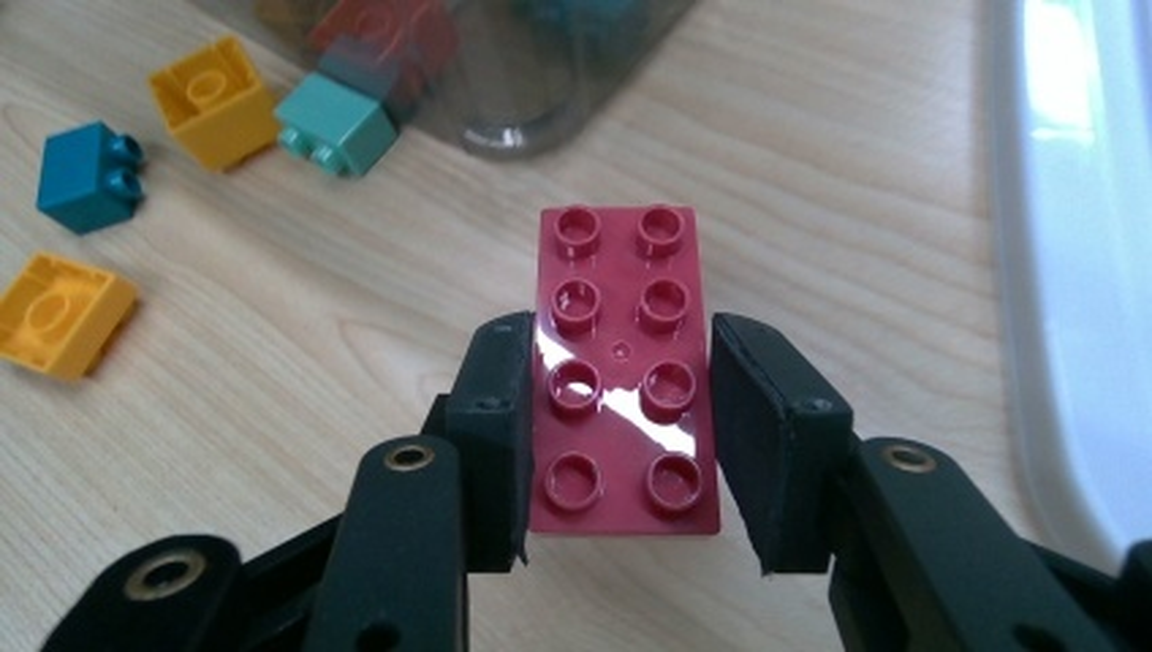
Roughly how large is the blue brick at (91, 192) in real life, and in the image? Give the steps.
Actual size ≈ 3.4 cm
Opposite edges: (91, 126), (91, 229)
Size in the image = 229 − 126 = 103 px
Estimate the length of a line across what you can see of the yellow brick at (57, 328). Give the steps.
Actual size ≈ 3.3 cm
Opposite edges: (43, 373), (79, 264)
Size in the image = √((79 − 43)² + (373 − 264)²) = 115 px
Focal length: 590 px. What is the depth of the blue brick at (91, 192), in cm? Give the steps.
Depth = focal length × actual size / size in the image = 590 × 3.4 / 103 = 19.5 cm
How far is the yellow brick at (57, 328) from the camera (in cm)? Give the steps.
Depth = focal length × actual size / size in the image = 590 × 3.3 / 115 = 16.9 cm
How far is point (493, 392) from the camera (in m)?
0.074
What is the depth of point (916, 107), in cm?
17.5
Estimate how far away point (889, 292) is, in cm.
15.1
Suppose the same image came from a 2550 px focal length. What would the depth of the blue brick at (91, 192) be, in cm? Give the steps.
Depth = focal length × actual size / size in the image = 2550 × 3.4 / 103 = 84.2 cm
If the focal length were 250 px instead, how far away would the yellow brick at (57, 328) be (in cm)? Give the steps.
Depth = focal length × actual size / size in the image = 250 × 3.3 / 115 = 7.2 cm
